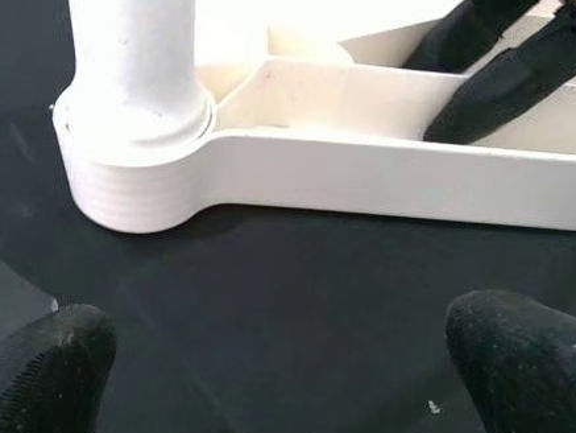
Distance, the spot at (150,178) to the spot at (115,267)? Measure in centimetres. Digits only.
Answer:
3.8
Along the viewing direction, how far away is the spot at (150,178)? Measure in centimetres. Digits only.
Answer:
18.8
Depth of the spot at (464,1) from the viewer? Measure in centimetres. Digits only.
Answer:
26.8
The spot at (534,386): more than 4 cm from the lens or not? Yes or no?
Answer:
yes
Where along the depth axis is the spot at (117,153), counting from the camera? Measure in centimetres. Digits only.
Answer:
18.4
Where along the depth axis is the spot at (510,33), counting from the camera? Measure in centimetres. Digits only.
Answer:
26.9
